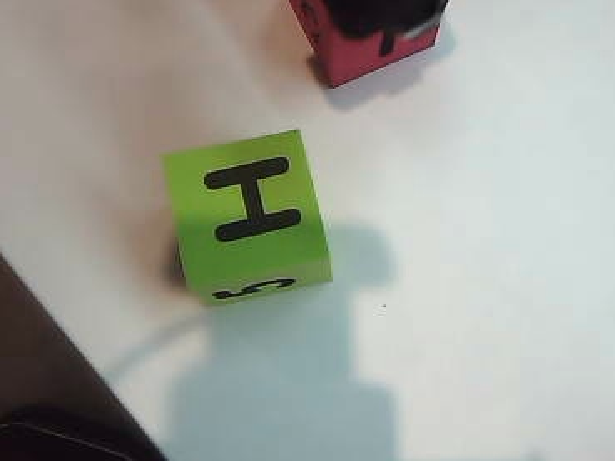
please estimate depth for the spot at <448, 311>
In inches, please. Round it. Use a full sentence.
The distance from the camera to the spot at <448, 311> is 12 inches.
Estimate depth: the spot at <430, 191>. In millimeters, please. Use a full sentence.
Looking through the camera, the spot at <430, 191> is about 323 millimeters away.
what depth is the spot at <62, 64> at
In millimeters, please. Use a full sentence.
The depth of the spot at <62, 64> is 341 millimeters.
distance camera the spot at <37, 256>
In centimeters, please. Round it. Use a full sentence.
The spot at <37, 256> has a depth from the camera of 32 centimeters.
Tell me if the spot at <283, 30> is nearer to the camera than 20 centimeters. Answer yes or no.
no
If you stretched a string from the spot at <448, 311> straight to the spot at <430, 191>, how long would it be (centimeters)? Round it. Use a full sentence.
The actual distance between the spot at <448, 311> and the spot at <430, 191> is close to 5 centimeters.
